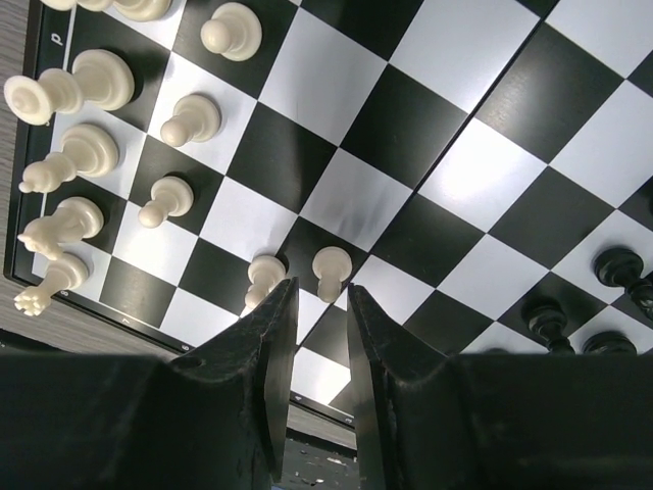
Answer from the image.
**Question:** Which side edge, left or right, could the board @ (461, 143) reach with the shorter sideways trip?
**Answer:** Right.

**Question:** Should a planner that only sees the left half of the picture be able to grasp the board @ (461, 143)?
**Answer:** No.

